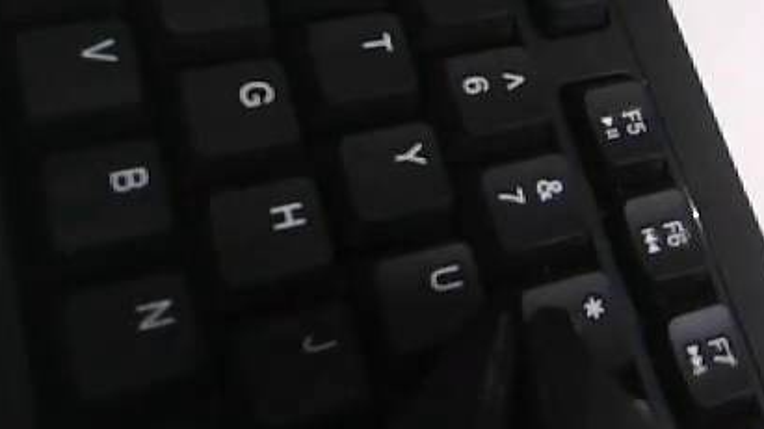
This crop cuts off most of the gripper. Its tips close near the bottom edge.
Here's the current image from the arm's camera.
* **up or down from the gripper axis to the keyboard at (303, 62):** Up
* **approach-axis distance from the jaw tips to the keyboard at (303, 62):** 3.3 cm
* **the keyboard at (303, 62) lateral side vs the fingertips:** Left
